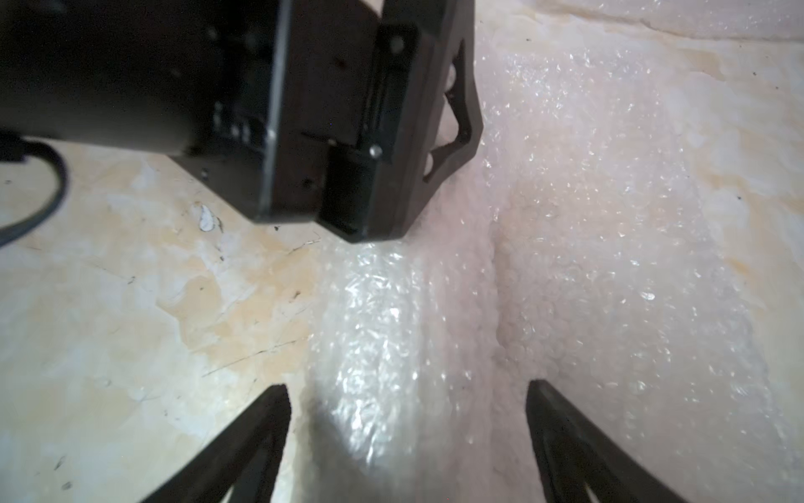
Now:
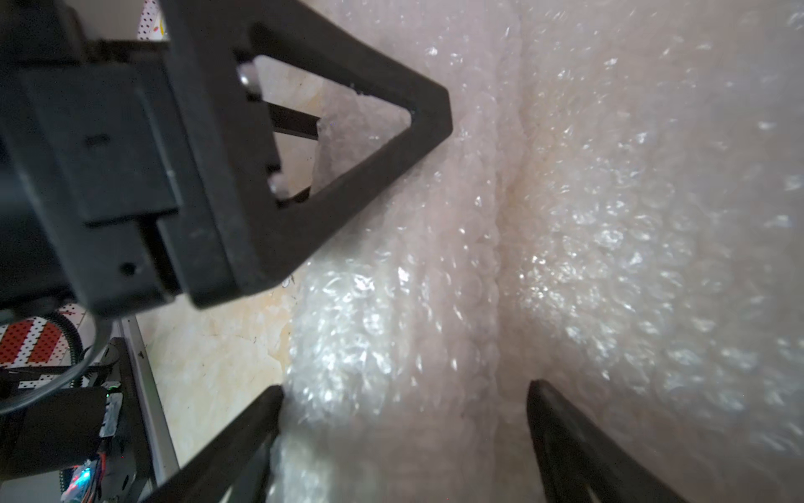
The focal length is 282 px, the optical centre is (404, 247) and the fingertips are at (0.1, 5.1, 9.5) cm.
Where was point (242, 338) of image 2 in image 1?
[102, 269]
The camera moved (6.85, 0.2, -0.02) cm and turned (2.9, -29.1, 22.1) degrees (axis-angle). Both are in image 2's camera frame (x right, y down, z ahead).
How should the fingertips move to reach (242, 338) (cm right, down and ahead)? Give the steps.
In image 1: (102, 269)
Lens distortion: small
With the camera's turn undone = (102, 269) rotated by (-2.9, 29.1, -22.1) degrees = (331, 335)
Disparity in x = 331 − 242 = 89 px
Pixels from centre = 331 − 404 = -73 px
Depth = (focal length × move right − pixels from centre × move ahead) / disparity = (282 × 6.85 − (-73) × (-0.02)) / 89 = (1931.7 − 1.46) / 89 = 1930.24 / 89 = 21.7 cm
Right of the camera ≈ -12.6 cm
Down from the camera ≈ 6.5 cm
From the fingertips = (right, down, depth) − fingertips = (-12.6, 6.5, 21.7) − (0.1, 5.1, 9.5) = (-12.7, 1.4, 12.2) cm
Between the fingers? no
